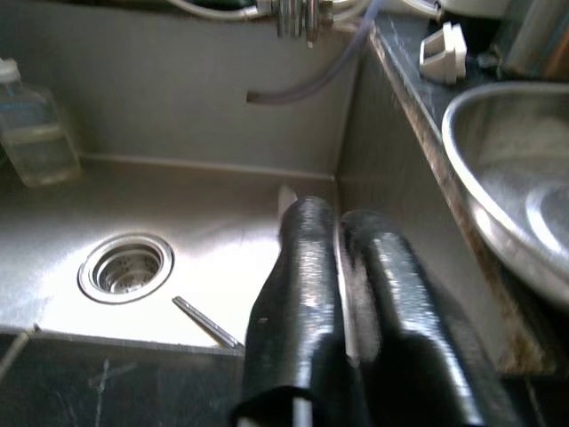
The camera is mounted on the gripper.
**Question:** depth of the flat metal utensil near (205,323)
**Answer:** approx. 38.1cm

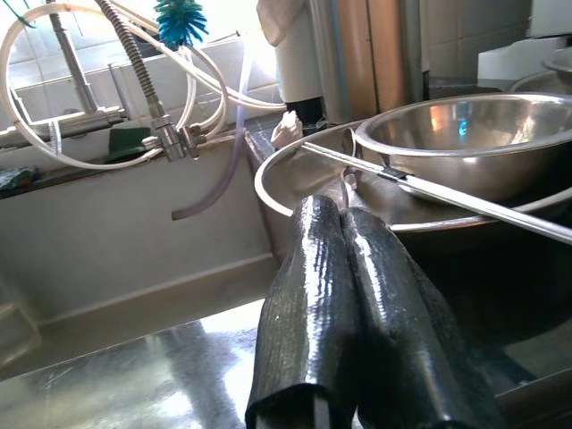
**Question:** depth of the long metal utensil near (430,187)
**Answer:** approx. 16.4cm

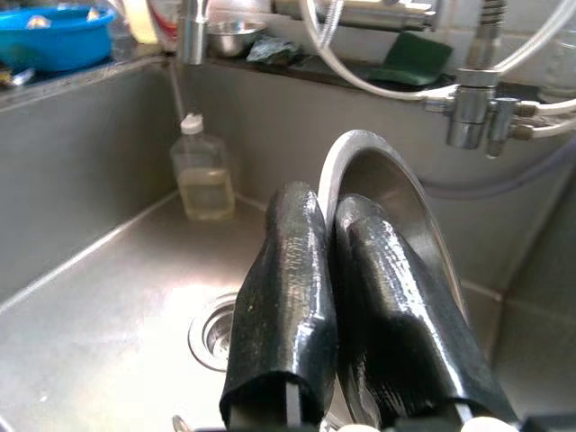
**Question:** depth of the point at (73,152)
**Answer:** approx. 44.2cm

